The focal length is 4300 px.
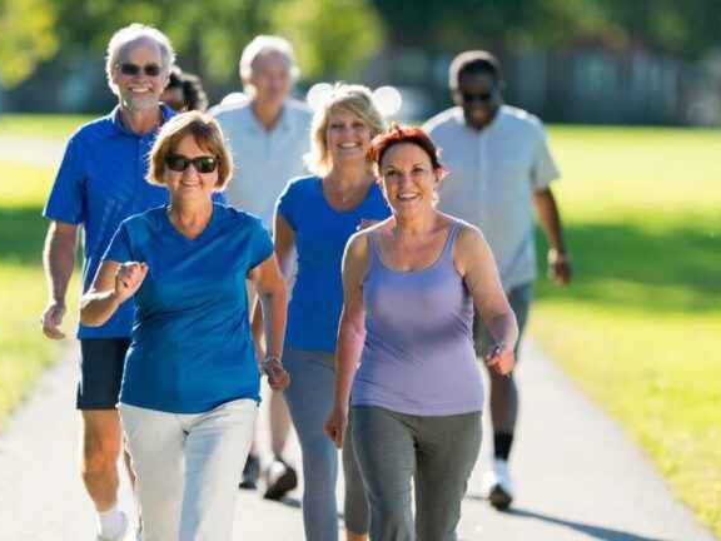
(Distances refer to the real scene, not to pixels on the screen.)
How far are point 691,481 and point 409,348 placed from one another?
7.11 meters

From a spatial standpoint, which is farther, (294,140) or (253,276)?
(294,140)

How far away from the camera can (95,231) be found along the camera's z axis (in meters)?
14.1

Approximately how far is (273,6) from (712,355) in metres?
44.4

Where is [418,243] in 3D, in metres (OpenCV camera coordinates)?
(0.16, -0.07, 11.93)

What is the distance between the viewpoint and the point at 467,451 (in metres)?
12.0

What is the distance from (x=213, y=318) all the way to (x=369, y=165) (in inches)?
81.4

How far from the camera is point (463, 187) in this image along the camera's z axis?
18299mm

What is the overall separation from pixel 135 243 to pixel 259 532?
417 cm

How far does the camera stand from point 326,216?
14035mm

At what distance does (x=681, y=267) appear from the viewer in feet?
167

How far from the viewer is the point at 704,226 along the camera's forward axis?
6757 cm

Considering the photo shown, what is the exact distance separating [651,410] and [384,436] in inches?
482

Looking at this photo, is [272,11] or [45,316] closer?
[45,316]

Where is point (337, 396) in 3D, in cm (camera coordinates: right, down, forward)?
(-7, 36, 1243)

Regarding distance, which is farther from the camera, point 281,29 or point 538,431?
point 281,29

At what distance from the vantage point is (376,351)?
11.9m

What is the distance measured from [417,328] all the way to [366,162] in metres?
1.86

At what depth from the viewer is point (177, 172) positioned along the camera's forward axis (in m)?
11.9

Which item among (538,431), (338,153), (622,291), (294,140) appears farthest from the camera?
(622,291)

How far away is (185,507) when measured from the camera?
11694mm

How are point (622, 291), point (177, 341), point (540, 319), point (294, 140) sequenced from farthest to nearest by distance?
1. point (622, 291)
2. point (540, 319)
3. point (294, 140)
4. point (177, 341)

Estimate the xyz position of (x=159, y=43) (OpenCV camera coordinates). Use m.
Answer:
(-0.66, -0.75, 14.18)
